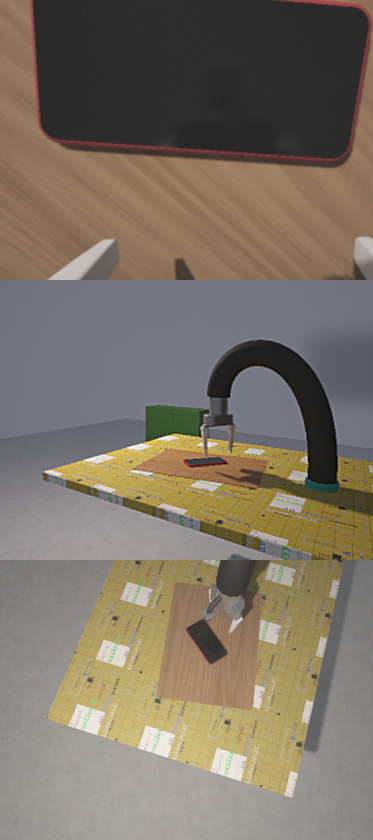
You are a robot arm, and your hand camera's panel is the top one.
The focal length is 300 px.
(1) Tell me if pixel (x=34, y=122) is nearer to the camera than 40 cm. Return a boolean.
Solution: True
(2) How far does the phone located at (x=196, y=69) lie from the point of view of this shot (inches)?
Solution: About 5.4 in.
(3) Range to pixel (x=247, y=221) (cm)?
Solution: About 15.6 cm.
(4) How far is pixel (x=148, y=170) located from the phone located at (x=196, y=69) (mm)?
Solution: About 56 mm.
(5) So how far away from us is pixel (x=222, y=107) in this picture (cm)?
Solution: About 13.9 cm.
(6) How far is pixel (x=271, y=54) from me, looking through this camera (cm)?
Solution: About 13.2 cm.
